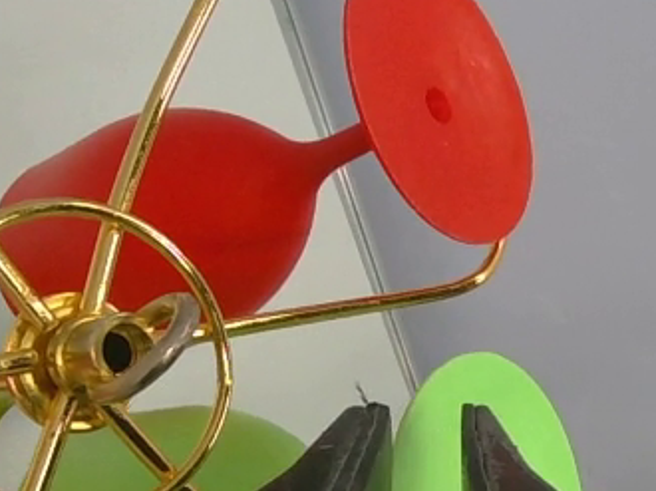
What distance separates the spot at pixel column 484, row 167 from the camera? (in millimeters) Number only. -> 203
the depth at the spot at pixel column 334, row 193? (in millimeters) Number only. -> 693
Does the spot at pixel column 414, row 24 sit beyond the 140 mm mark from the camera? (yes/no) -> yes
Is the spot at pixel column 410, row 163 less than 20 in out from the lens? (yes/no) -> yes
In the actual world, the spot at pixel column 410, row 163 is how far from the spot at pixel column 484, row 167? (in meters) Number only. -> 0.031
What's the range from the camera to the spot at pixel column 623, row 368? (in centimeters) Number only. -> 67.4
